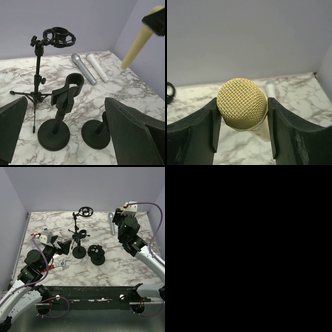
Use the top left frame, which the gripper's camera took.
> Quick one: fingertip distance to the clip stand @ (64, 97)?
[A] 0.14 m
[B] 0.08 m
A
